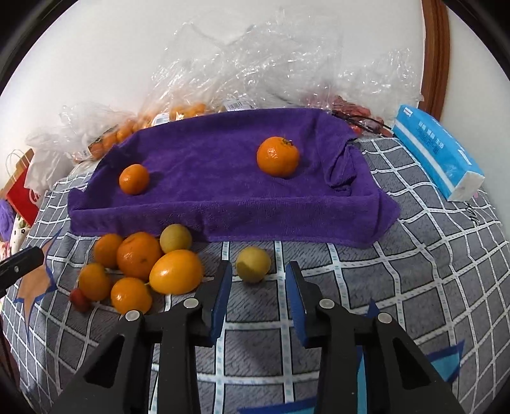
What's the grasp width for the yellow-green fruit at pixel (254, 262) (centimeters)? Round it. Format: JSON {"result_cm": 2}
Given the purple towel at pixel (209, 186) and the yellow-green fruit at pixel (254, 262), return the one closer to the camera. Format: JSON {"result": "yellow-green fruit"}
